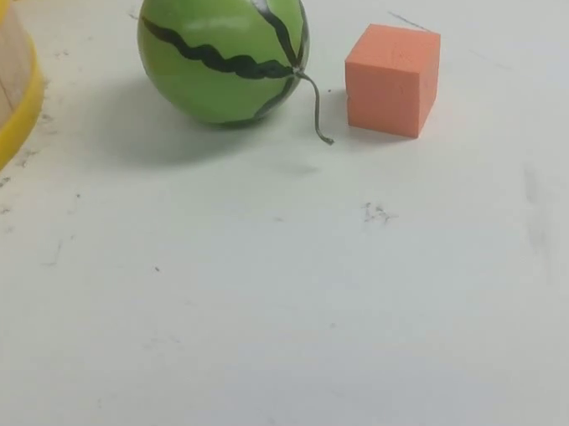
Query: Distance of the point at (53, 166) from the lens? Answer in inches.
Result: By my estimate, the point at (53, 166) is 14.0 inches from the camera.
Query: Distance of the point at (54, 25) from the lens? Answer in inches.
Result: By my estimate, the point at (54, 25) is 17.8 inches from the camera.
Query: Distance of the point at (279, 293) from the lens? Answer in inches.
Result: By my estimate, the point at (279, 293) is 11.2 inches from the camera.
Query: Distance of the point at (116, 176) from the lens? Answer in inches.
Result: By my estimate, the point at (116, 176) is 13.6 inches from the camera.
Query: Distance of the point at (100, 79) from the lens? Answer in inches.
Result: By my estimate, the point at (100, 79) is 16.0 inches from the camera.
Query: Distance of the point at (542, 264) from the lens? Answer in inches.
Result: By my estimate, the point at (542, 264) is 11.0 inches from the camera.
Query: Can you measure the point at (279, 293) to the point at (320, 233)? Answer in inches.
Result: distance from the point at (279, 293) to the point at (320, 233) is roughly 1.3 inches
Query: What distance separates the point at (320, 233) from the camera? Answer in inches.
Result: Looking through the camera, the point at (320, 233) is about 12.0 inches away.
